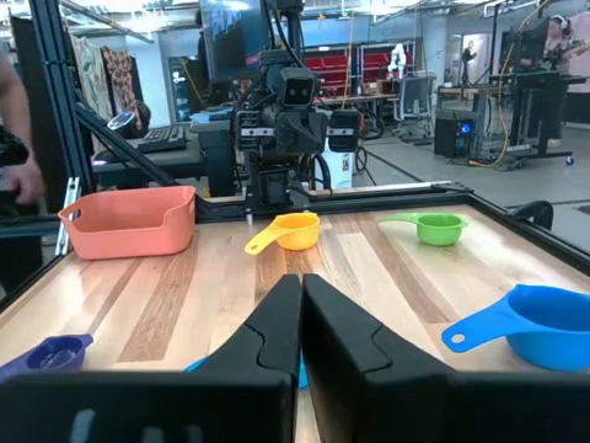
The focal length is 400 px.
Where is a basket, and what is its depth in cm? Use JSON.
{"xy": [139, 235], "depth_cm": 62.0}
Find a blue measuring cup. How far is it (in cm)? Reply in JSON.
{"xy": [530, 309], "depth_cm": 36.9}
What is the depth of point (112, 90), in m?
5.55
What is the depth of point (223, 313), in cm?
46.5
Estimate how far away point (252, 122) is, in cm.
57.4
